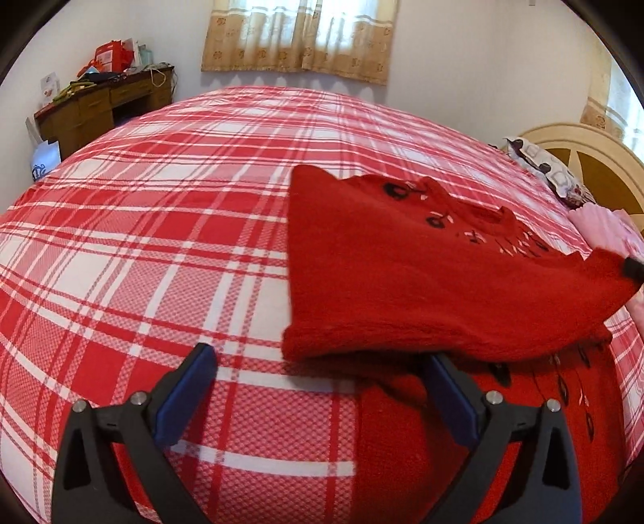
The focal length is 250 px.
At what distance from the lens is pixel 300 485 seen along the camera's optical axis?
75 mm

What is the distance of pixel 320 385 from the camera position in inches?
4.30

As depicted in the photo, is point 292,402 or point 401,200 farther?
point 401,200

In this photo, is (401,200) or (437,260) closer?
(437,260)

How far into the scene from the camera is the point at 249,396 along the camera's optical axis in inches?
3.95

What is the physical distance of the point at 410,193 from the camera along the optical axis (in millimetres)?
246

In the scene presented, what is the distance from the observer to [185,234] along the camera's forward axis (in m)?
0.167

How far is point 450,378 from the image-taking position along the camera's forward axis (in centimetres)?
8.1

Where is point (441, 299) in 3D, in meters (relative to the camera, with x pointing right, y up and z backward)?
(0.069, -0.013, -0.120)

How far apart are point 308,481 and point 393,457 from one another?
0.038 metres

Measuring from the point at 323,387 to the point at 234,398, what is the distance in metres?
0.042

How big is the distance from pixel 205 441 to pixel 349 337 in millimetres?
80

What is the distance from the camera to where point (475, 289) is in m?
0.134

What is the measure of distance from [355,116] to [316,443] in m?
0.689

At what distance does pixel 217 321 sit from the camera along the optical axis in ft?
0.409

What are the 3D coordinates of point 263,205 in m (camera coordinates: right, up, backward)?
(-0.044, 0.060, -0.204)

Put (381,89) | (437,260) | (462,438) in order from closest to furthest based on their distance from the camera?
(462,438)
(437,260)
(381,89)
